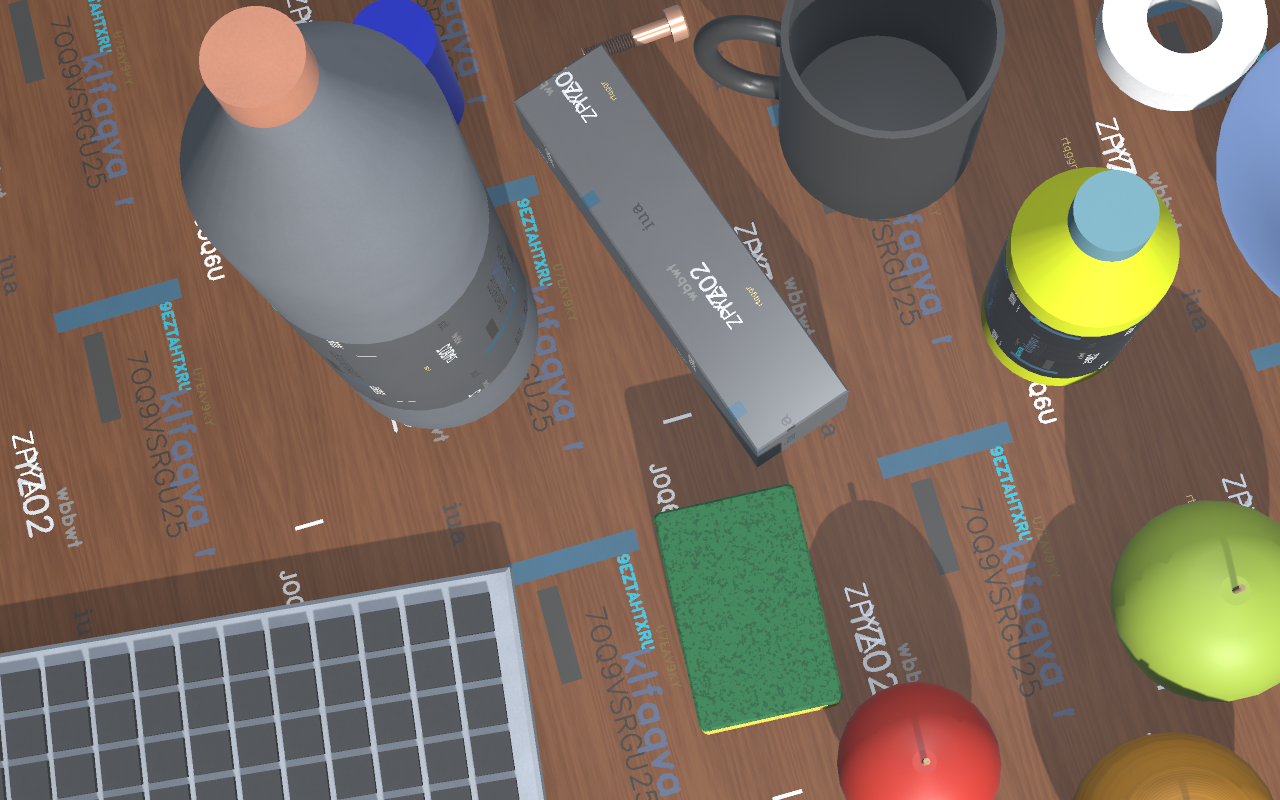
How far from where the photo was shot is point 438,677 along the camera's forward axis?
2.583 feet

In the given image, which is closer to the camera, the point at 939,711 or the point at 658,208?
the point at 939,711

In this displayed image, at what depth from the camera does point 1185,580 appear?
0.725 m

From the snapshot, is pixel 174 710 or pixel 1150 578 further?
pixel 174 710

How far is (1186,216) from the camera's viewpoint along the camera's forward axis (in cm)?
82.5

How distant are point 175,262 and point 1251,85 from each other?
0.470 m

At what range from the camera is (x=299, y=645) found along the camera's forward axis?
0.794m

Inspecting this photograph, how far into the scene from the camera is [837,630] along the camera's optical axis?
31.42 inches

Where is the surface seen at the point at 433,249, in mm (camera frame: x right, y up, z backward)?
(-66, 48, -620)

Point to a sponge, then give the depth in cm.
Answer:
(747, 609), 76.7 cm

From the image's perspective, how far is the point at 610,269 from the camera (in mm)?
836

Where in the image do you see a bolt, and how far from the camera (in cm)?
(649, 32), 84.6 cm

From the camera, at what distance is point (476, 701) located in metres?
0.784

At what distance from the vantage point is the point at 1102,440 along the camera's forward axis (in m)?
0.808

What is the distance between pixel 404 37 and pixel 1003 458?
0.303 meters

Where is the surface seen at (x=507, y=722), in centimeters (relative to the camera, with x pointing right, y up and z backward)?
(-5.4, -13.1, -78.2)

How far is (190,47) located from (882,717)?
429mm

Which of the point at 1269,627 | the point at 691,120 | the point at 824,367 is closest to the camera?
the point at 1269,627

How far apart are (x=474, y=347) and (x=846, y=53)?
232mm
